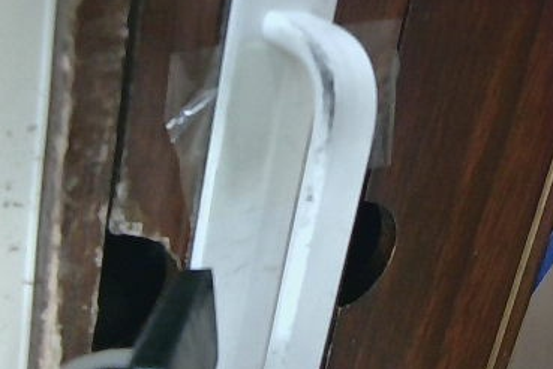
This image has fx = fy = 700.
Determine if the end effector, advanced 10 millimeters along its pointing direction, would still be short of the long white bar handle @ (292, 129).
Yes.
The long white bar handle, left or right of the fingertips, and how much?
29 millimeters left.
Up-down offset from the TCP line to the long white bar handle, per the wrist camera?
30 millimeters up.
